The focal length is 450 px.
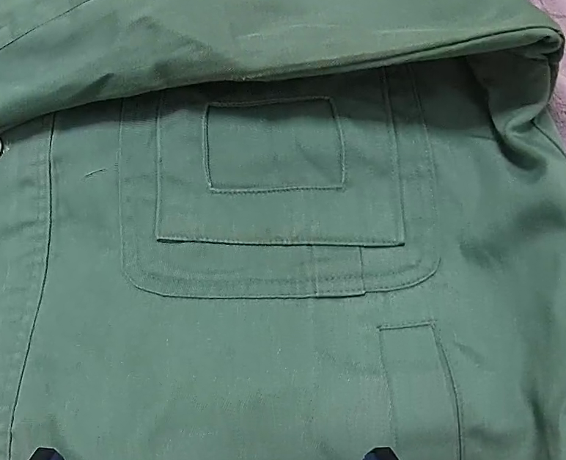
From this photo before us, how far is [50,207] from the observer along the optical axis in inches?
7.36

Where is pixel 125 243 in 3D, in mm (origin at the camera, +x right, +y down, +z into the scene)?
(-63, 4, 176)

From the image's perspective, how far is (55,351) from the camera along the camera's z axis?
158 millimetres

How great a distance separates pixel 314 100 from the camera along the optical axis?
0.593ft

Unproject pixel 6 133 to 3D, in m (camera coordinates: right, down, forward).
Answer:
(-0.136, -0.057, 0.198)

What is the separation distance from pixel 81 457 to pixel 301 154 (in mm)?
142

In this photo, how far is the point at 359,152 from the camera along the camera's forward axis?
0.173 metres

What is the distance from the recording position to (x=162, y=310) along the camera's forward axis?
0.162 metres

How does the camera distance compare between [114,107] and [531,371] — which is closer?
[531,371]

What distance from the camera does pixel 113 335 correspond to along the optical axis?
159 millimetres

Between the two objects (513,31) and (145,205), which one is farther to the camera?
(145,205)

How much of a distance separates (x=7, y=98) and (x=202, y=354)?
0.154 meters

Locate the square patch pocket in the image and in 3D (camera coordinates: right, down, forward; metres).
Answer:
(276,167), at (-0.002, -0.024, 0.176)

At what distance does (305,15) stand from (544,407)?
0.537 ft

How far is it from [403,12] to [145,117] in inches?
4.56

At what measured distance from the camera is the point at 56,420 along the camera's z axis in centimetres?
14.5

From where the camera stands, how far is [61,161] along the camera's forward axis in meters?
0.191
